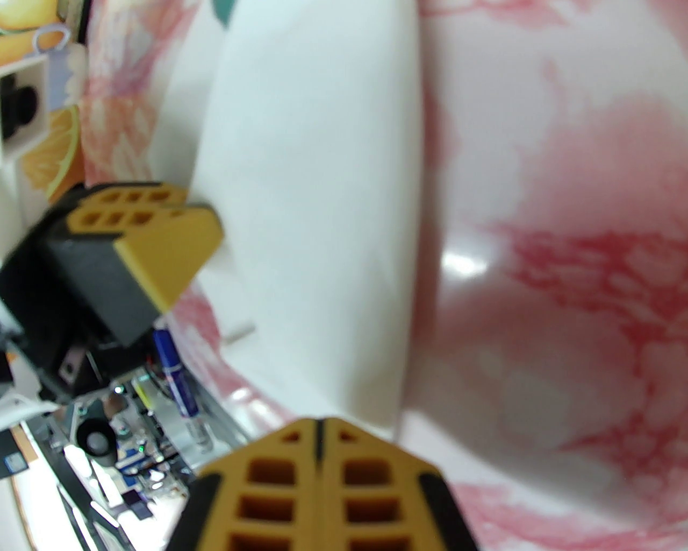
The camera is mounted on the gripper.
### Which is closer to where the photo was taken from, the surface at (x=495, y=217) or the surface at (x=121, y=280)?
The surface at (x=495, y=217) is closer.

### What's the depth of the surface at (x=216, y=379) in this frame in millimetres?
Maybe 228mm.

### Of the surface at (x=163, y=282) and the surface at (x=386, y=473), which has the smaller depth?
The surface at (x=386, y=473) is nearer the lens.

### how far away is the surface at (x=232, y=257) from the camera in this shot
Use millimetres.
133mm from the camera.

### does the camera sit more than 30mm from the surface at (x=378, y=48)
Yes

### Could you tell me how far apart the surface at (x=216, y=379) and the surface at (x=232, y=257) really are in millimetres?
Straight line: 131mm.

### Say how far the surface at (x=121, y=280) is from the surface at (x=495, y=217). Use millimetres.
Somewhere around 118mm.

